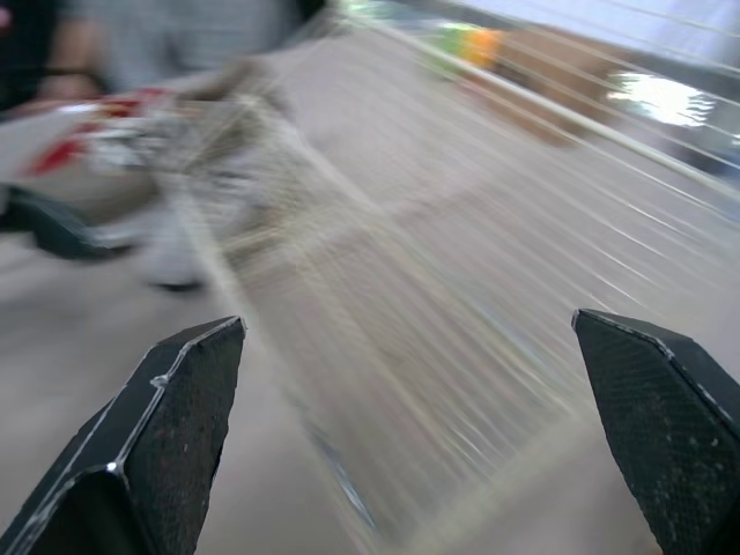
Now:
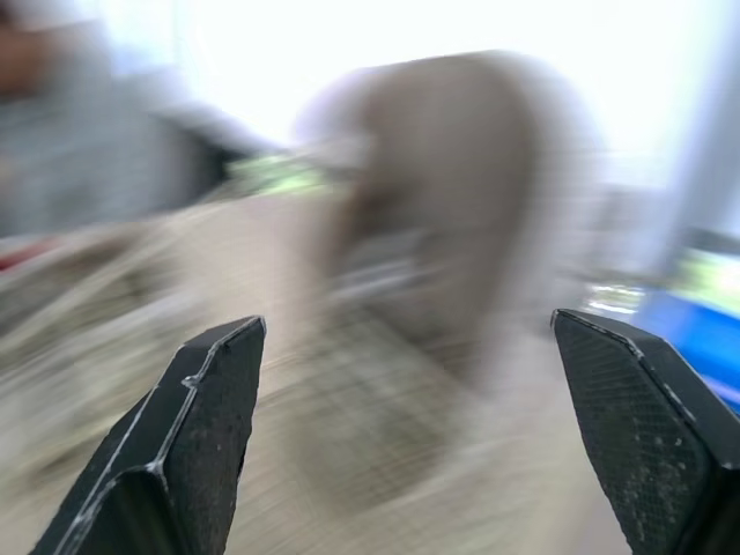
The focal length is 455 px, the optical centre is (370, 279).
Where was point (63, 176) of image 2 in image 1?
[124, 19]
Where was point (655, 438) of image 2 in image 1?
on the gripper
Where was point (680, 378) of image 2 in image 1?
on the gripper
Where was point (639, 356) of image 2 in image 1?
on the gripper
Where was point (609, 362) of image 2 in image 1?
on the gripper
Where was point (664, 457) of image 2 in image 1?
on the gripper
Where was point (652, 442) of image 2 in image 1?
on the gripper
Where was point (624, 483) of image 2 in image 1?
on the gripper
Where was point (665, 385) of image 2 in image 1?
on the gripper
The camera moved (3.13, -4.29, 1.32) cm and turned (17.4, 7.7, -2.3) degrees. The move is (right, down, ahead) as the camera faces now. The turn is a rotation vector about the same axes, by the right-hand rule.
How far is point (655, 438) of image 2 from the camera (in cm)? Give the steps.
Match in image 1: it moves with the camera, so can't triangulate
Depth by eye ≈ 6.7 cm
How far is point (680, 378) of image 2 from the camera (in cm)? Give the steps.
Match in image 1: it moves with the camera, so can't triangulate
Depth by eye ≈ 6.9 cm
